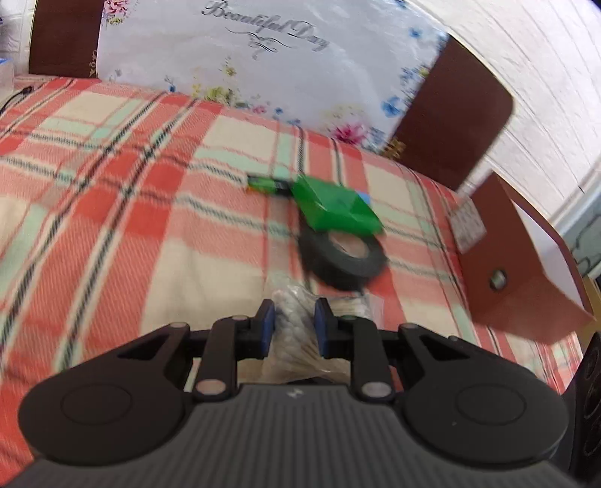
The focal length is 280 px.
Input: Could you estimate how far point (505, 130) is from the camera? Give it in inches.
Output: 15.6 in.
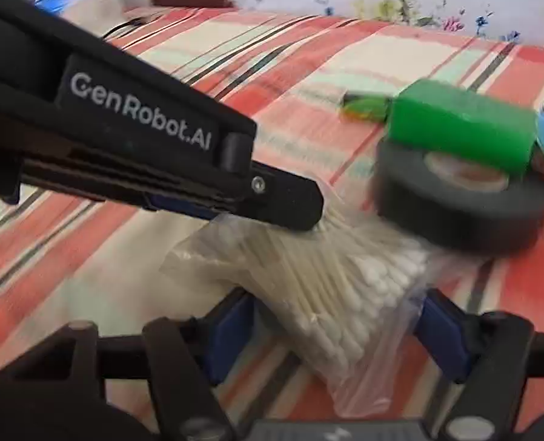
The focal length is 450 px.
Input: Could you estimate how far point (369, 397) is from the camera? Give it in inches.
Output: 4.4 in.
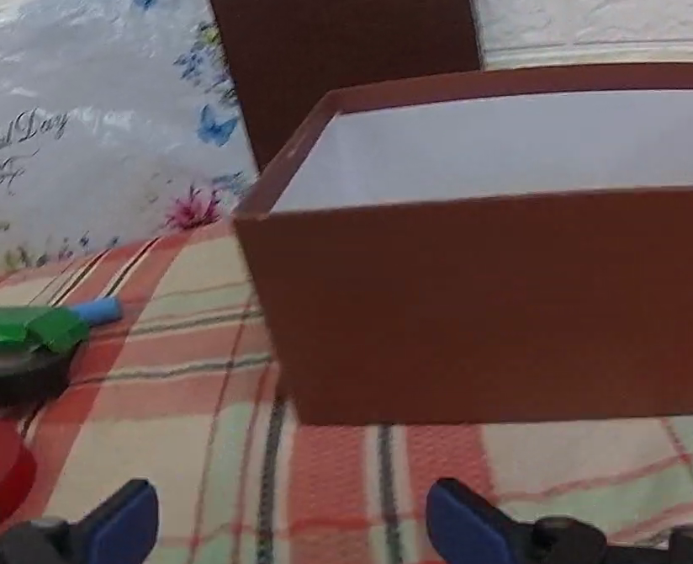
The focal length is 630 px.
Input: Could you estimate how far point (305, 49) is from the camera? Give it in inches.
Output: 18.7 in.
